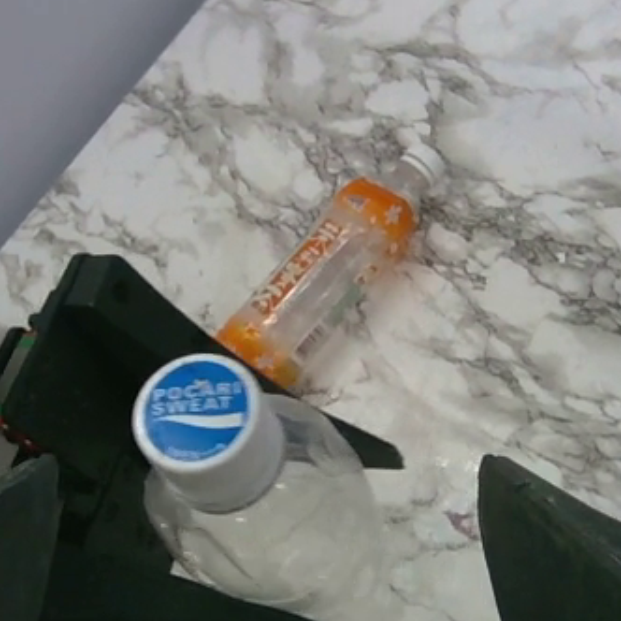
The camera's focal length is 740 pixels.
Would swinging the camera right bring the cap seen at <206, 425> closer to the middle of the image?
[A] no
[B] yes
A
If you swept your gaze across the photo from one side edge to the other, which edge, right or left, should you start from to reach the cap seen at <206, 425> as early as possible?
[A] right
[B] left
B
